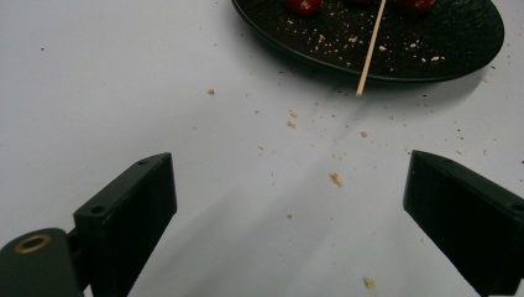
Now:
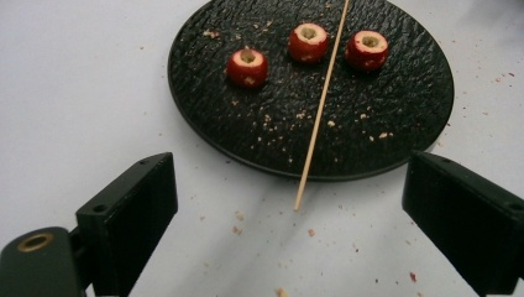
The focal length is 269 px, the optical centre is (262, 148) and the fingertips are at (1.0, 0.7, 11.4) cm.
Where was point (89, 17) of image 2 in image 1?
out of view
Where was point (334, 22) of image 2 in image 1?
out of view
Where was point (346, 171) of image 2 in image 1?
[402, 76]
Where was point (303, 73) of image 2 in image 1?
[353, 11]
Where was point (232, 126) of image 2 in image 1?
[290, 37]
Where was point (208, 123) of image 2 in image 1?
[268, 28]
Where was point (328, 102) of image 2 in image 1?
[378, 33]
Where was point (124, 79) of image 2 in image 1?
[179, 0]
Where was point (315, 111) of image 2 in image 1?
[369, 37]
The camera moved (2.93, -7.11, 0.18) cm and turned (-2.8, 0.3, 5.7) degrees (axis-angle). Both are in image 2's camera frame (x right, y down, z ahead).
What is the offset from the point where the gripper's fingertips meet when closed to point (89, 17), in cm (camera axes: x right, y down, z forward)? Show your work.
Same point in image 1: out of view, so can't triangulate
Estimated depth ≈ 25.6 cm
Right of the camera ≈ -16.6 cm
Down from the camera ≈ -12.6 cm
Offset = (right, down, depth) − fingertips = (-16.6, -12.6, 25.6) − (1.0, 0.7, 11.4) = (-17.6, -13.3, 14.2) cm
Is that point where the fingertips would close? no
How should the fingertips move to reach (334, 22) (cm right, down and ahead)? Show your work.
Same point in image 1: out of view, so can't triangulate
Estimated depth ≈ 24.0 cm
Right of the camera = (x − centre x) × depth ÷ focal length = (334 − 262) × 24.0 ÷ 269 = 6.4 cm
Down from the camera = (y − centre y) × depth ÷ focal length = (22 − 148) × 24.0 ÷ 269 = -11.2 cm
Offset = (right, down, depth) − fingertips = (6.4, -11.2, 24.0) − (1.0, 0.7, 11.4) = (5.4, -11.9, 12.6) cm
Is that point where the fingertips would close? no
